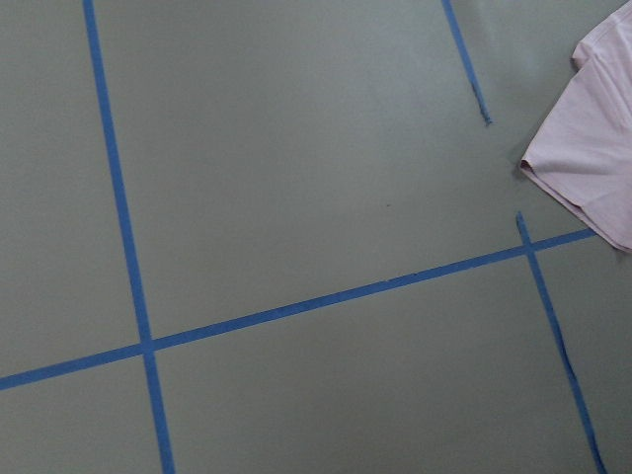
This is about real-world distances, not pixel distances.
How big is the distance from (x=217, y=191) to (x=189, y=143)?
0.056 metres

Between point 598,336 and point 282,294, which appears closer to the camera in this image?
point 282,294

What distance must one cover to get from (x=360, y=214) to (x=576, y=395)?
290 mm

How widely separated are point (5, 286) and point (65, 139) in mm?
145

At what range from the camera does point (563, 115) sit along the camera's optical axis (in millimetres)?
550

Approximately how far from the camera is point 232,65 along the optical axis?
485mm

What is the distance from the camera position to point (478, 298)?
1.565 ft

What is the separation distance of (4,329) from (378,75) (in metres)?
0.444

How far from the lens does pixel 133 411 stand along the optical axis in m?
0.396

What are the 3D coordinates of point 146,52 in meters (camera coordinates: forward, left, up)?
(0.471, 0.174, 0.192)

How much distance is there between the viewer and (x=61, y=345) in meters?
0.398

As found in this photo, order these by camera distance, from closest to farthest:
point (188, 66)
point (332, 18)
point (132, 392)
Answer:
point (132, 392) → point (188, 66) → point (332, 18)

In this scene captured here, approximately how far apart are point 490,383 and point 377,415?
0.121m

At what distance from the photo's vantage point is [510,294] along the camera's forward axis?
0.485 metres

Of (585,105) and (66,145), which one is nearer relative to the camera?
(66,145)

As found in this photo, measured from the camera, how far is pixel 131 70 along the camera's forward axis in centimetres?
46.4

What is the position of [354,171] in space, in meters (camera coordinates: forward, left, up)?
(0.483, -0.039, 0.072)

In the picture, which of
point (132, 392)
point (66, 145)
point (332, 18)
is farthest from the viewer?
point (332, 18)

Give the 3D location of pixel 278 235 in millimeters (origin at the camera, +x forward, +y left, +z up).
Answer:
(454, 37, 4)

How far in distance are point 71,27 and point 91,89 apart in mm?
72

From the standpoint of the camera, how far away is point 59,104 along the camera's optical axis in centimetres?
44.3

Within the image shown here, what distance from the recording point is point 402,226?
479 mm
